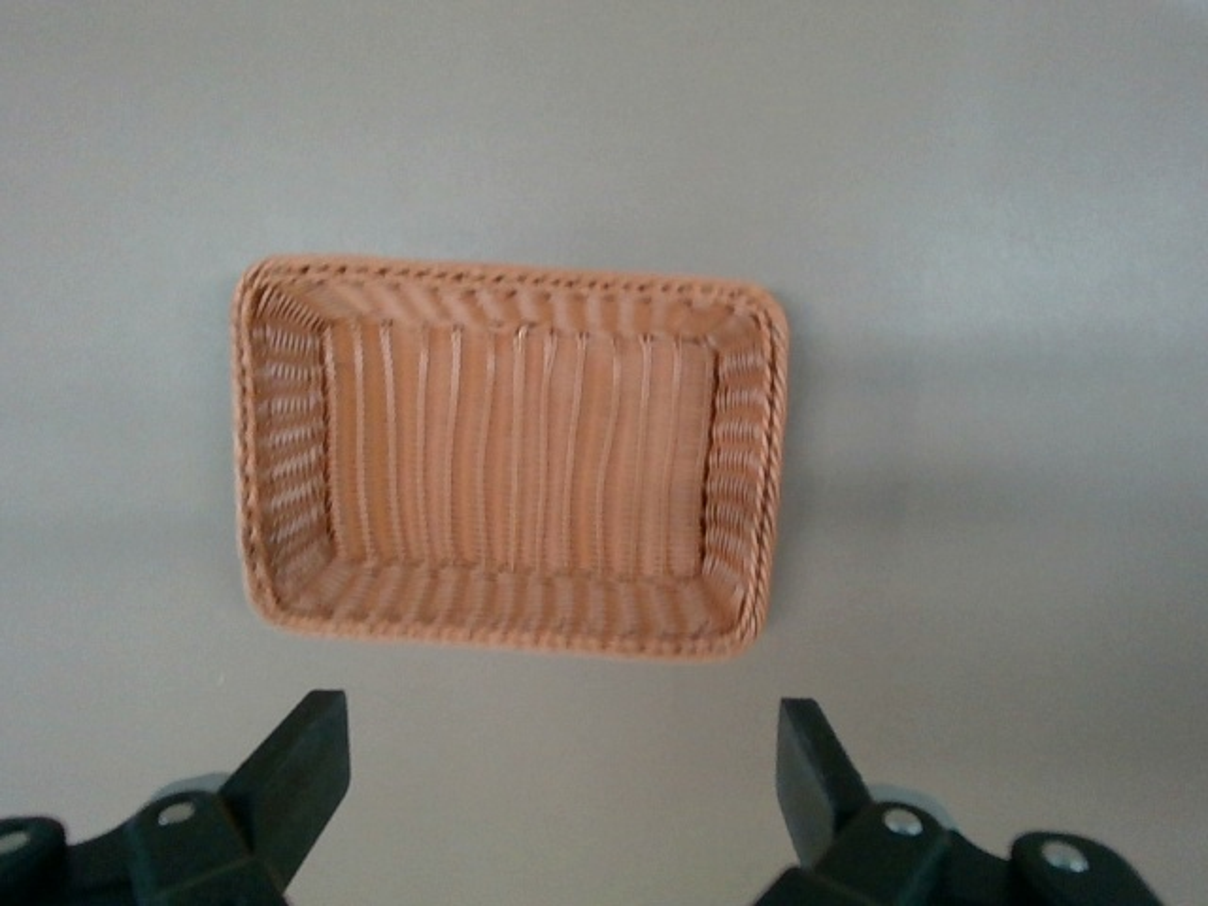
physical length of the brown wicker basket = 0.343 meters
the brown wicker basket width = 0.241 meters
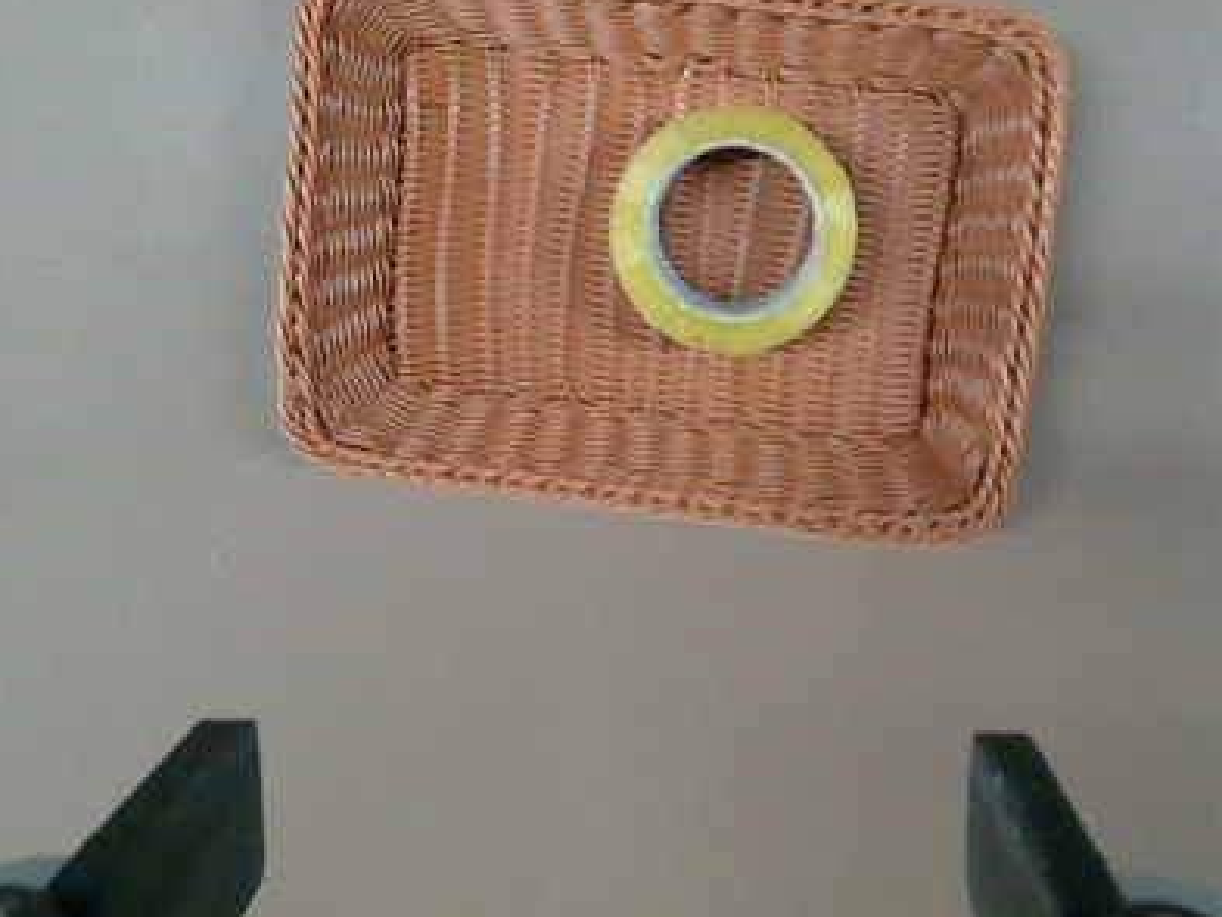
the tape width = 0.111 meters
